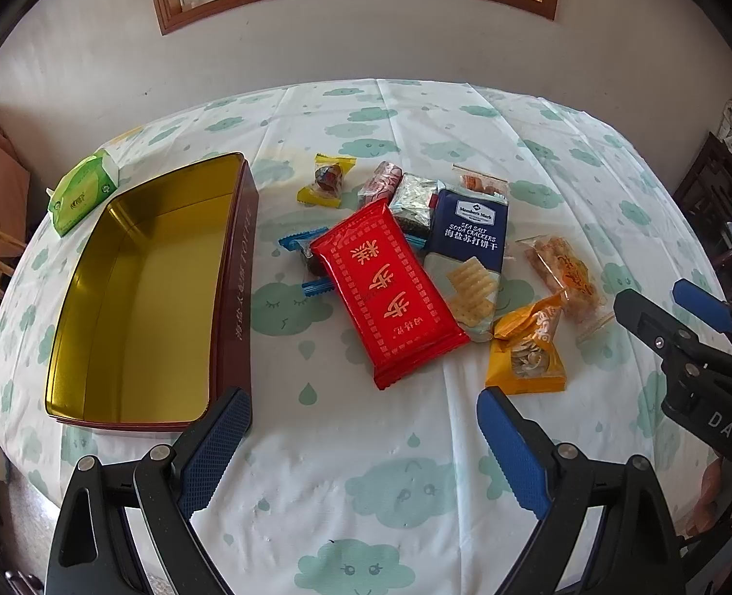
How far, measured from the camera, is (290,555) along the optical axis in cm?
12.2

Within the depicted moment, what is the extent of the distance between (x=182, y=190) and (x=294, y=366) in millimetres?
220

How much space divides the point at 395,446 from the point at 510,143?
15.15 inches

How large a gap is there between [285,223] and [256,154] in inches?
5.61

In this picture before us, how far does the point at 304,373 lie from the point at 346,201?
0.159 m

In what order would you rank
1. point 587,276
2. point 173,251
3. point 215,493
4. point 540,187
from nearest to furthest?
point 215,493, point 587,276, point 173,251, point 540,187

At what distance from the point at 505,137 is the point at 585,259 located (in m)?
0.217

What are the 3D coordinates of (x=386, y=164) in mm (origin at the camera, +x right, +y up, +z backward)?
(18, 116, -242)

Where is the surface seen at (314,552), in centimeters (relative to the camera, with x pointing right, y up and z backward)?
(-3.0, -14.7, -12.4)

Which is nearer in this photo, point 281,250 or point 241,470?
point 241,470

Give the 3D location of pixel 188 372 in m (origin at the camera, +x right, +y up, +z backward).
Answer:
(-0.129, -0.054, -0.184)

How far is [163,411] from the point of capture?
0.551 ft

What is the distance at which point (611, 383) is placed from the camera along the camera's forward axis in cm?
16.7

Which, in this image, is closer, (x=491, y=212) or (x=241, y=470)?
(x=241, y=470)

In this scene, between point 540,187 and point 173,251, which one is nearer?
point 173,251

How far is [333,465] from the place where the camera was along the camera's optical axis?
0.154 m

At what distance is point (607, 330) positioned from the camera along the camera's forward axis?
0.190 metres

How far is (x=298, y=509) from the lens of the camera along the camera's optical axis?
0.139 m

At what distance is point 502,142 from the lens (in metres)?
0.329

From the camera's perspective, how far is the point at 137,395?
173 millimetres

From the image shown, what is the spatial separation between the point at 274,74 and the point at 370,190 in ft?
3.639

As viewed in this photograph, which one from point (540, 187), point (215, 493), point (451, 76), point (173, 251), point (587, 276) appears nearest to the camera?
point (215, 493)

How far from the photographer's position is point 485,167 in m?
0.295
